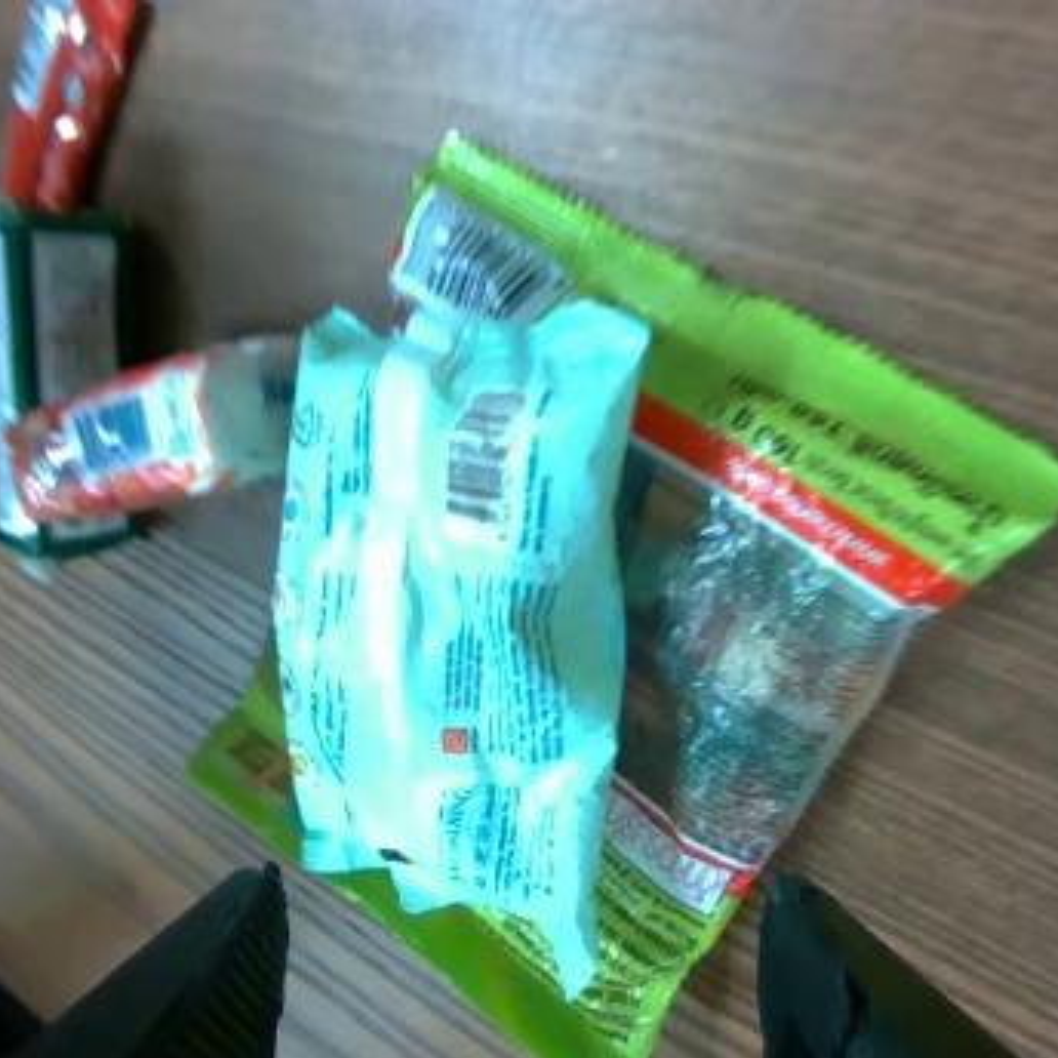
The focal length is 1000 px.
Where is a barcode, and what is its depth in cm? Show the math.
Pixel: (472, 266)
Edge pixels: (456, 309), (504, 227)
Size in the image = √((504 − 456)² + (309 − 227)²) = 95 px
True size ≈ 2.0 cm
Depth = focal length × true size ÷ size in the image = 1000 × 2.0 ÷ 95 = 21.1 cm
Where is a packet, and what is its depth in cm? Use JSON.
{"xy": [831, 496], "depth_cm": 17.4}
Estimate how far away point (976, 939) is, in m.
0.196
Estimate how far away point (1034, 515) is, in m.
0.166
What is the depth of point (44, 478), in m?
0.236
